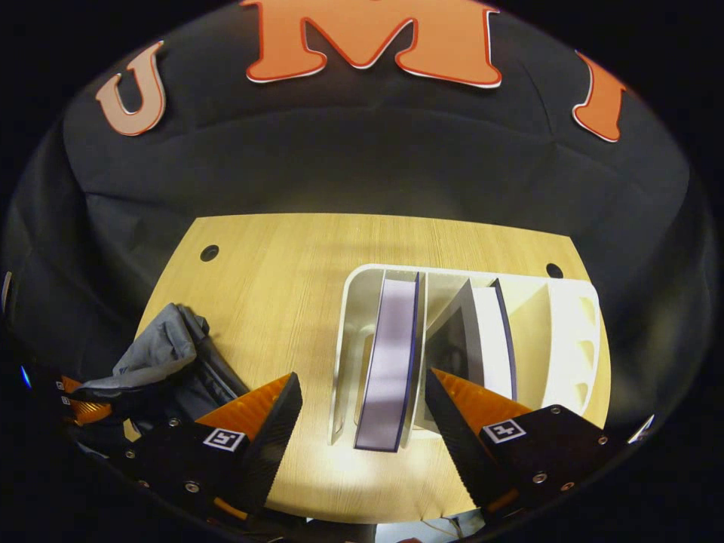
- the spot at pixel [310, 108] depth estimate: 28.2 cm
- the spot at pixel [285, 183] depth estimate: 45.7 cm
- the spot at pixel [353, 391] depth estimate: 31.8 cm
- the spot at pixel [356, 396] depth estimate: 31.5 cm
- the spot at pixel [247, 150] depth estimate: 36.4 cm
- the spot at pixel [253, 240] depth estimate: 50.0 cm
